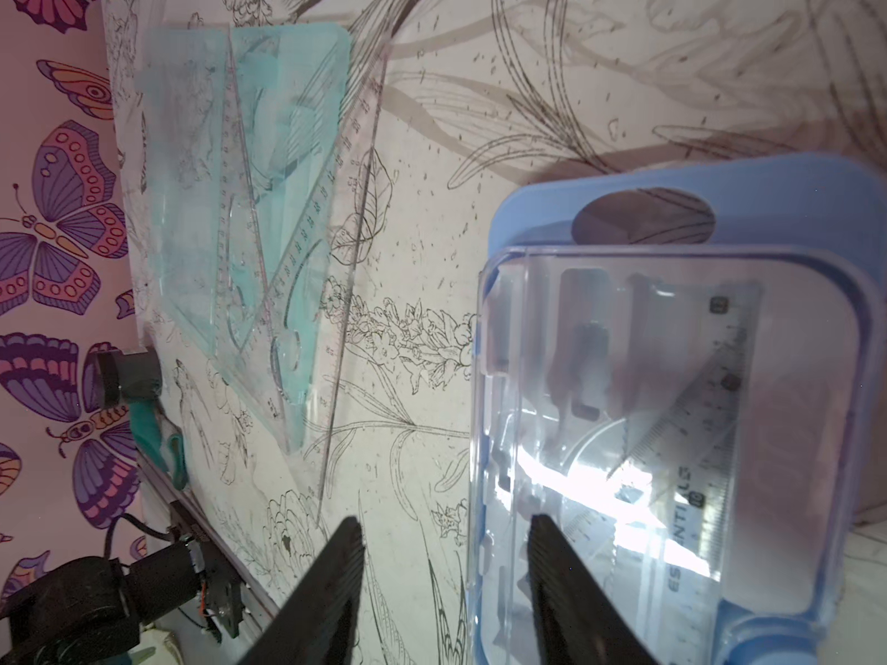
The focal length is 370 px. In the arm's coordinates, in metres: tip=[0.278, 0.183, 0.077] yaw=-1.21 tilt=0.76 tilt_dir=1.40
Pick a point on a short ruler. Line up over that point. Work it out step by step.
Short ruler: pixel (721, 489)
Going straight down, the gripper lands at: (538, 463)
Gap right in the image ≈ 0.053 m
Gap up in the image ≈ 0.008 m (measured in the arm's xy plane; from this camera angle, the point appears below the landing spot)
Image right, in the arm's axes = (cos(yaw), sin(yaw)) = (cos(-1.21), sin(-1.21)) = (0.353, -0.936)
Image up, in the arm's axes = (-sin(yaw), cos(yaw)) = (0.936, 0.353)
Move = gap right * image right + gap up * image up = 0.053 * (0.353, -0.936) + 0.008 * (0.936, 0.353) = (0.026, -0.047) m
New position = tip + move = (0.278, 0.183) + (0.026, -0.047) = (0.304, 0.136) m
Length of the move = sqrt(0.026^2 + (-0.047)^2) = 0.054 m
Lined up to begin with (within 0.02 m)? 0.054 >= 0.02, so no
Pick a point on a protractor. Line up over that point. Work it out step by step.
Protractor: pixel (595, 444)
Going straight down, the gripper lands at: (538, 463)
Gap right in the image ≈ 0.019 m
Gap up in the image ≈ 0.012 m
Image right, in the arm's axes = (cos(yaw), sin(yaw)) = (cos(-1.21), sin(-1.21)) = (0.353, -0.936)
Image up, in the arm's axes = (-sin(yaw), cos(yaw)) = (0.936, 0.353)
Move = gap right * image right + gap up * image up = 0.019 * (0.353, -0.936) + 0.012 * (0.936, 0.353) = (0.018, -0.014) m
New position = tip + move = (0.278, 0.183) + (0.018, -0.014) = (0.296, 0.169) m
Length of the move = sqrt(0.018^2 + (-0.014)^2) = 0.023 m
Lined up to begin with (within 0.02 m)? 0.023 >= 0.02, so no
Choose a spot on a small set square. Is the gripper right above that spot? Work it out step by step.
Small set square: pixel (687, 403)
Going straight down, the gripper lands at: (538, 463)
Gap right in the image ≈ 0.044 m
Gap up in the image ≈ 0.029 m
Image right, in the arm's axes = (cos(yaw), sin(yaw)) = (cos(-1.21), sin(-1.21)) = (0.353, -0.936)
Image up, in the arm's axes = (-sin(yaw), cos(yaw)) = (0.936, 0.353)
Move = gap right * image right + gap up * image up = 0.044 * (0.353, -0.936) + 0.029 * (0.936, 0.353) = (0.043, -0.031) m
New position = tip + move = (0.278, 0.183) + (0.043, -0.031) = (0.321, 0.152) m
Length of the move = sqrt(0.043^2 + (-0.031)^2) = 0.053 m
Lined up (within 0.02 m)? 0.053 >= 0.02, so no
